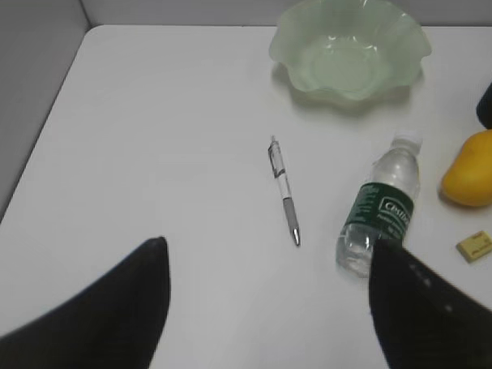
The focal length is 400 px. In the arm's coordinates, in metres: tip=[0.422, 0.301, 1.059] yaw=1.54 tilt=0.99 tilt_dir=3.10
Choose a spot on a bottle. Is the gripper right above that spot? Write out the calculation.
Bottle: at (381, 211)
Going straight down, the gripper lands: below the image
Gap right in the image ~ 0.119 m
Gap up in the image ~ 0.146 m
Image right, in the arm's axes = (cos(yaw), sin(yaw)) = (cos(1.54), sin(1.54)) = (0.031, 1.000)
Image up, in the arm's axes = (-sin(yaw), cos(yaw)) = (-1.000, 0.031)
Move = gap right * image right + gap up * image up = 0.119 * (0.031, 1.000) + 0.146 * (-1.000, 0.031) = (-0.142, 0.124) m
Goal = tip + move = (0.422, 0.301) + (-0.142, 0.124) = (0.280, 0.425) m
Distance to move = sqrt((-0.142)**2 + 0.124**2) = 0.189 m
Lined up (within 0.02 m)? 0.189 >= 0.02, so no
